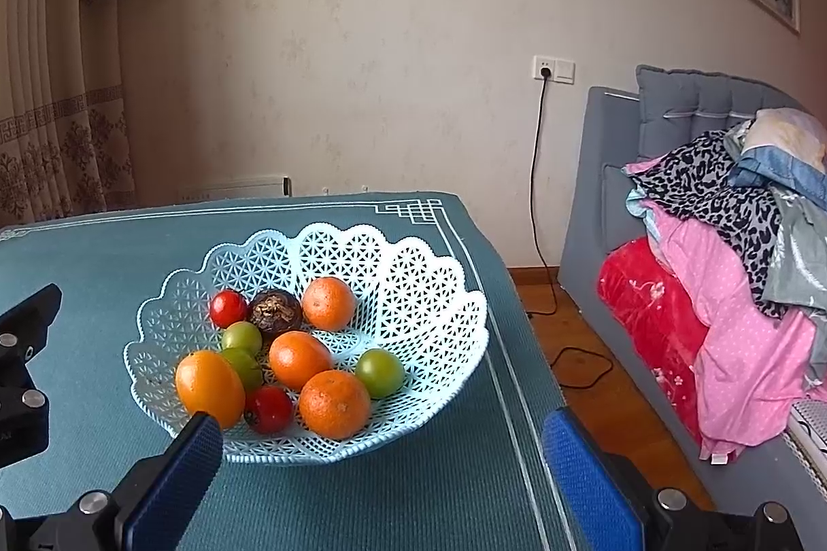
Is the width of the tomato at (267,404) above 5.7 centimetres? -> no
Which one's nearer, the pale blue lattice basket or the tomato at (267,404)? -> tomato
depth from camera for the dark brown fruit
Give it in cm. No need to be exact. Just the number. -> 29
Not the pixel distance, the real one: how far is the tomato at (267,404) from the pale blue lattice basket at (414,306) (cm)? No need to be exact. Just the number. -> 13
